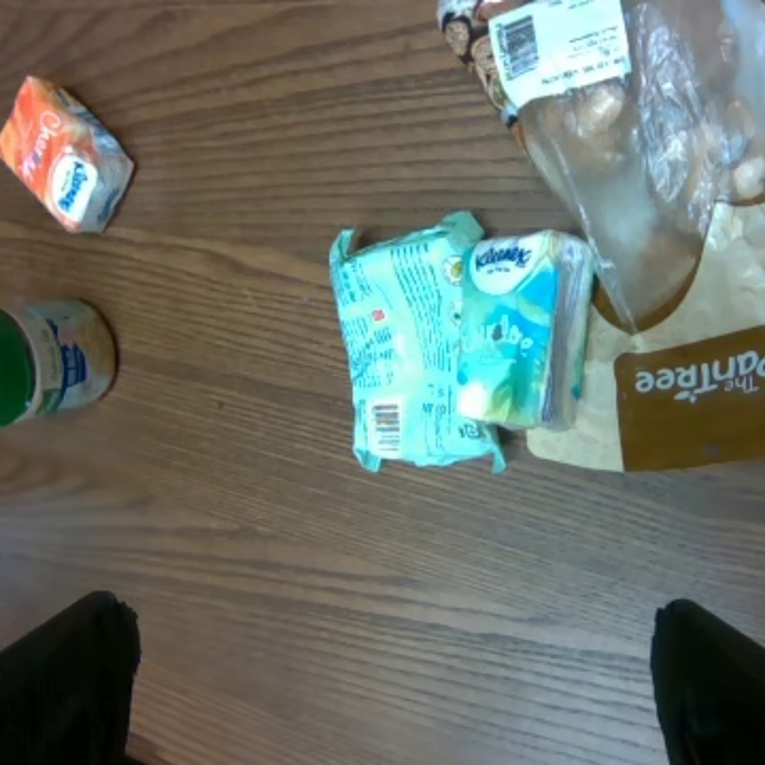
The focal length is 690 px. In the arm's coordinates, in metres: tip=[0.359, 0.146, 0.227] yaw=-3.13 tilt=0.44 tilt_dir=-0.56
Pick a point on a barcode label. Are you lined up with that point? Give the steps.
Barcode label: pixel (383, 411)
Going straight down, the gripper lands at: (594, 380)
Offset right in the picture: about -0.100 m
Offset up in the picture: about -0.027 m
Picture right, in the arm's axes = (cos(yaw), sin(yaw)) = (cos(-3.13), sin(-3.13)) = (-1.000, -0.012)
Picture up, in the arm's axes = (-sin(yaw), cos(yaw)) = (0.012, -1.000)
Move = offset right * picture right + offset up * picture up = -0.100 * (-1.000, -0.012) + (-0.027) * (0.012, -1.000) = (0.100, 0.028) m
New position = tip + move = (0.359, 0.146) + (0.100, 0.028) = (0.459, 0.174) m
Length of the move = sqrt(0.100^2 + 0.028^2) = 0.104 m
Lined up (within 0.02 m)? 0.104 >= 0.02, so no
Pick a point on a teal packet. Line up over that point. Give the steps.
Teal packet: pixel (398, 279)
Going straight down, the gripper lands at: (594, 380)
Offset right in the picture: about -0.087 m
Offset up in the picture: about 0.037 m
Picture right, in the arm's axes = (cos(yaw), sin(yaw)) = (cos(-3.13), sin(-3.13)) = (-1.000, -0.012)
Picture up, in the arm's axes = (-sin(yaw), cos(yaw)) = (0.012, -1.000)
Move = offset right * picture right + offset up * picture up = -0.087 * (-1.000, -0.012) + 0.037 * (0.012, -1.000) = (0.087, -0.036) m
New position = tip + move = (0.359, 0.146) + (0.087, -0.036) = (0.446, 0.110) m
Length of the move = sqrt(0.087^2 + (-0.036)^2) = 0.094 m
Lined up before moving (within 0.02 m)? 0.094 >= 0.02, so no
